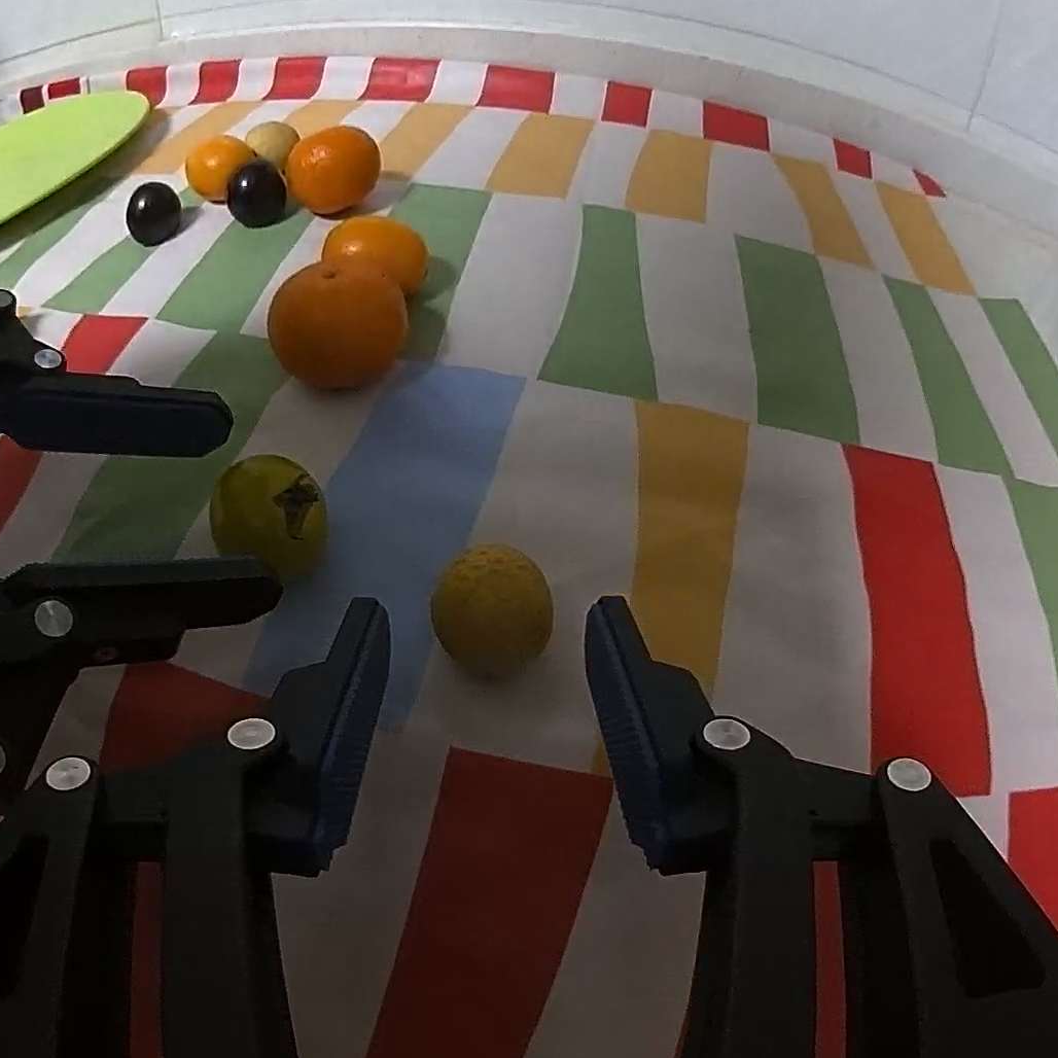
In standard image pixel coordinates, would the check x(the bumpy yellow fruit located at (491, 611)) < x(the green fruit located at (270, 519)) pass?
1) no 2) yes
1) no
Would the claim 'the bumpy yellow fruit located at (491, 611) sits to the left of the green fruit located at (270, 519) from the camera's view' be accurate?
1) no 2) yes
1) no
